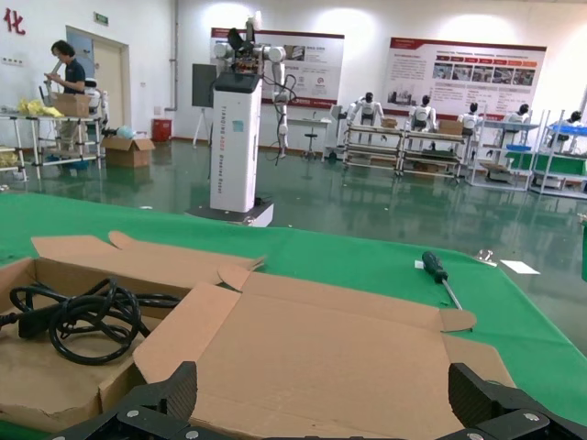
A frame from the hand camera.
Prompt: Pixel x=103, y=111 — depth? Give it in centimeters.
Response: Somewhere near 503.8cm.

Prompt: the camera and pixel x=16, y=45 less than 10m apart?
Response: yes

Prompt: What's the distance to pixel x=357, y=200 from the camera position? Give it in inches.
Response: About 171.8in.

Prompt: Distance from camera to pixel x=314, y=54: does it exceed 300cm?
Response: yes

